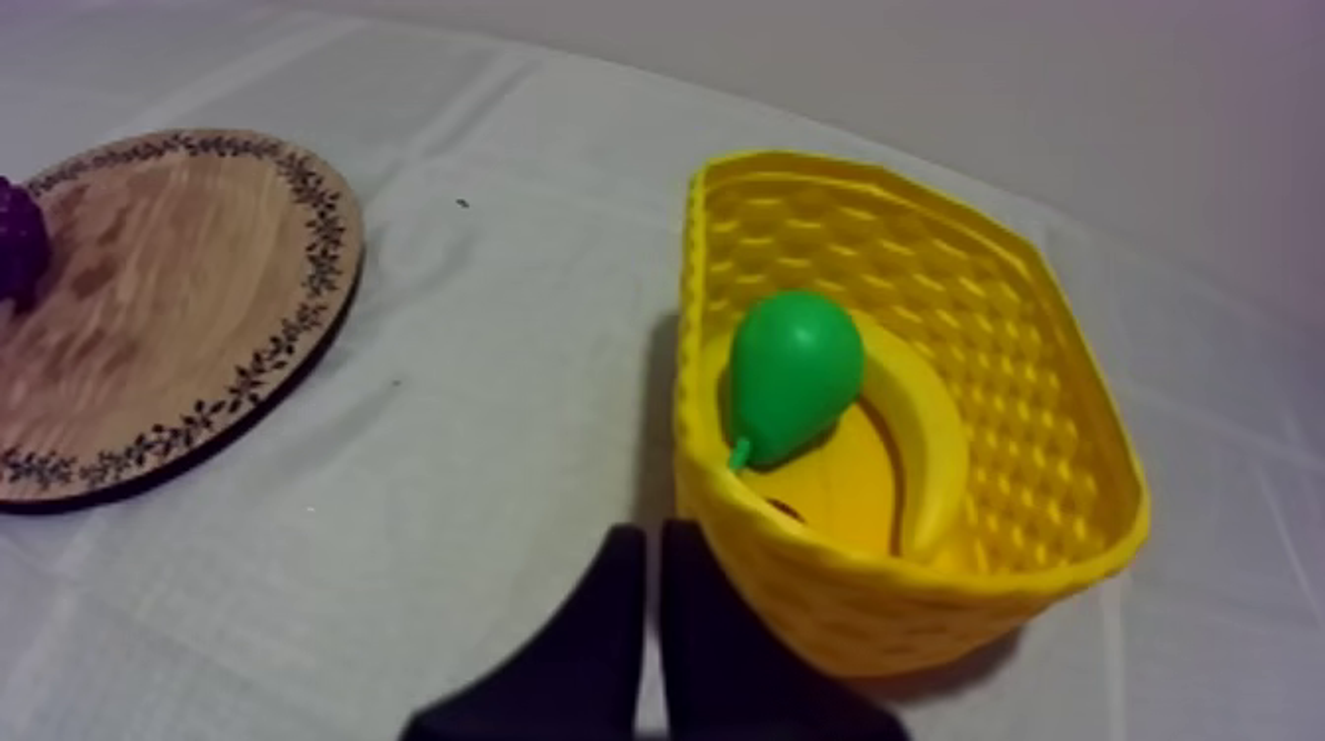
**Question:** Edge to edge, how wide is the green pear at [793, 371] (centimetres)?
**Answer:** 6.1 cm

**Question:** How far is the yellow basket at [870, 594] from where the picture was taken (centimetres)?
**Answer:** 20.0 cm

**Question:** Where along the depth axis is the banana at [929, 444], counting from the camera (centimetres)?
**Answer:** 33.9 cm

